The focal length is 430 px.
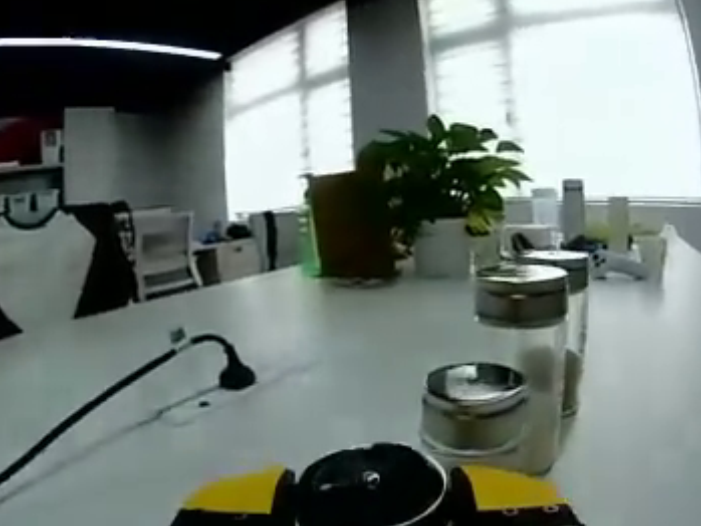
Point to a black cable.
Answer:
(23, 460)

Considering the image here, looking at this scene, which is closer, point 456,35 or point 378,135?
point 456,35

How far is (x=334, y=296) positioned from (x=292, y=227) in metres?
1.001

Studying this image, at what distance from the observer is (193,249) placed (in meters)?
3.022

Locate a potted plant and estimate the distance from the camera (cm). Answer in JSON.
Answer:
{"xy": [428, 185], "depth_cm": 91.5}

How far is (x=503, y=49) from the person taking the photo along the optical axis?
7.616 ft

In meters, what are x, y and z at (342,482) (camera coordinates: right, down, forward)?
(-0.003, 0.058, 0.101)

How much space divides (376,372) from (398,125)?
268.9 centimetres

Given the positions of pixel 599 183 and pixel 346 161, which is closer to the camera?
pixel 599 183

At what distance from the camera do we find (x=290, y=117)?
3603 mm

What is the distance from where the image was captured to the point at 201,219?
4549 mm

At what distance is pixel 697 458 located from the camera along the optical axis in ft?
0.597

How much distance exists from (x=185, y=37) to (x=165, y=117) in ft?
4.778

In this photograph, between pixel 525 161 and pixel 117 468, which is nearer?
pixel 117 468

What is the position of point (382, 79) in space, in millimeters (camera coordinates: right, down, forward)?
(219, -1346, 2884)

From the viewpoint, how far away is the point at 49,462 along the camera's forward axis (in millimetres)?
242

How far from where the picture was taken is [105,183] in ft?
14.202

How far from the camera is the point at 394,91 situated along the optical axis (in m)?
2.838

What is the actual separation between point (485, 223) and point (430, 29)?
2336 millimetres
